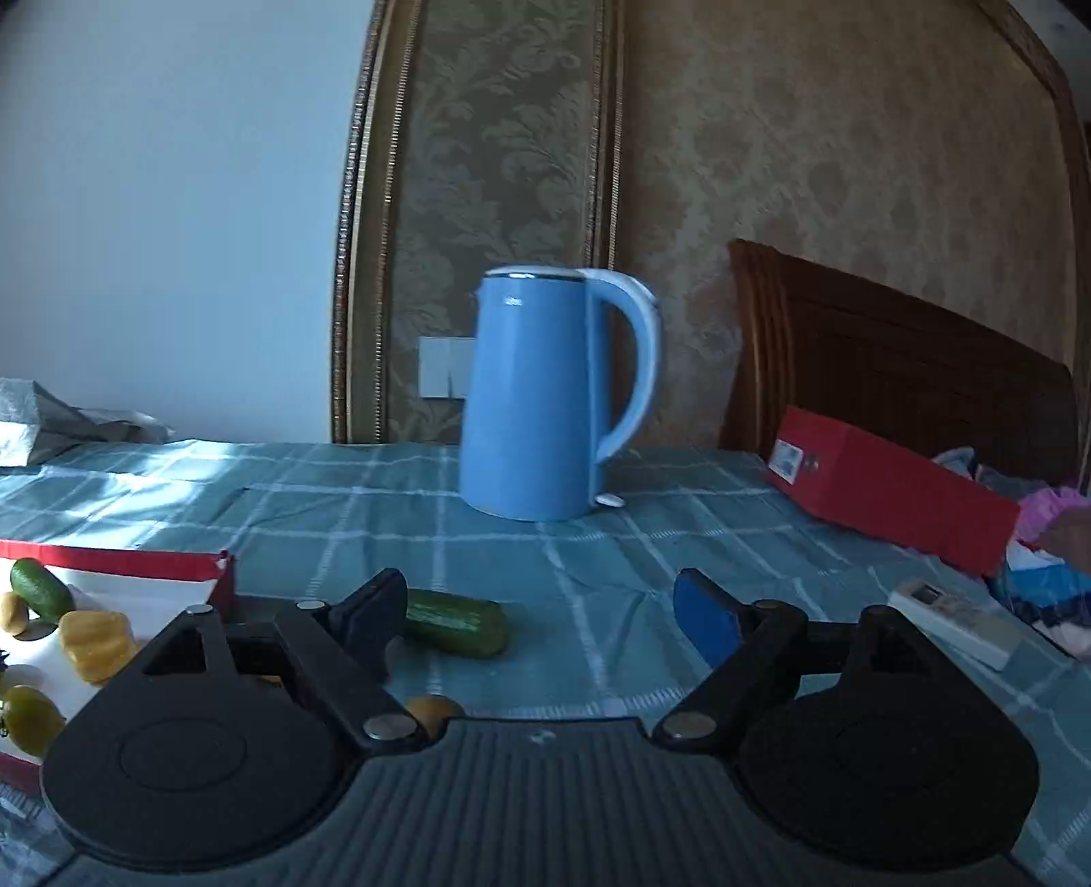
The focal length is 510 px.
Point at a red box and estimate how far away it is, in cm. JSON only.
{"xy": [846, 475], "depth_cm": 42.9}
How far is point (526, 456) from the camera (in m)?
0.47
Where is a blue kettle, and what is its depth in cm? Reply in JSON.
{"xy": [539, 439], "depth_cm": 46.3}
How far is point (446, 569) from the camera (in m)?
0.37
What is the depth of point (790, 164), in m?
0.81
